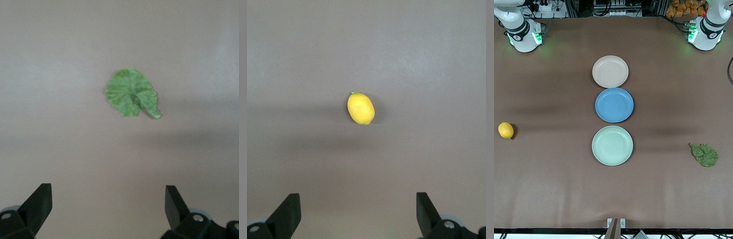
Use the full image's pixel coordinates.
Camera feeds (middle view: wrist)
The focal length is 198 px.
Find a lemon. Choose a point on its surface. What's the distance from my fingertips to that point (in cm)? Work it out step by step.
Where the fingertips would meet: pixel (358, 195), depth ~ 16.4 cm
Lemon: pixel (360, 109), depth ~ 51.3 cm
Forward = object depth - fingertip depth = 51.3 - 16.4 = 34.9 cm
Right of the fingertips ~ -1.8 cm
Down from the fingertips ~ -9.7 cm
Total distance = sqrt(forward**2 + right**2 + down**2) = sqrt(34.9**2 + (-1.8)**2 + (-9.7)**2) = 36.3 cm
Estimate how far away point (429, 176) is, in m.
0.603
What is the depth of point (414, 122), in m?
0.572
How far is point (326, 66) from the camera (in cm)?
54.0
